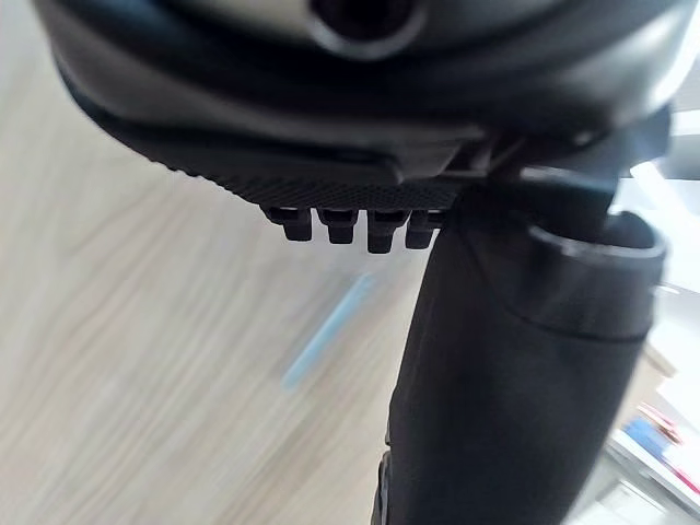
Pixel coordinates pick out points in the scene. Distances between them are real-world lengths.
range pixel (435,259) to pixel (660,34) ... 4 cm
range pixel (242,73) to pixel (291,455) ... 41 cm
range pixel (178,92) to pixel (258,293) ... 27 cm
estimated depth of pixel (291,455) ... 38 cm
camera proximity pixel (295,509) vs pixel (435,259) ... pixel (435,259)
depth order pixel (258,293) vs pixel (242,73) - farther ... pixel (258,293)
